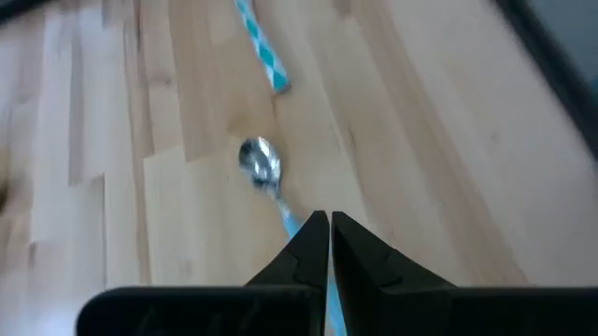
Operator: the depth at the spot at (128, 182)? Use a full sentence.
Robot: In camera coordinates, the spot at (128, 182) has a depth of 27.2 cm.
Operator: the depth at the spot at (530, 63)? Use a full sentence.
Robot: In camera coordinates, the spot at (530, 63) has a depth of 20.7 cm.
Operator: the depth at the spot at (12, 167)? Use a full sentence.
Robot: In camera coordinates, the spot at (12, 167) has a depth of 31.9 cm.
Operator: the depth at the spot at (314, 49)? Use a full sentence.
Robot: In camera coordinates, the spot at (314, 49) has a depth of 25.9 cm.
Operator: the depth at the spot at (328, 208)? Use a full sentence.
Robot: In camera coordinates, the spot at (328, 208) has a depth of 21.7 cm.
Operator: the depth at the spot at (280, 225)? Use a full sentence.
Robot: In camera coordinates, the spot at (280, 225) has a depth of 22.3 cm.
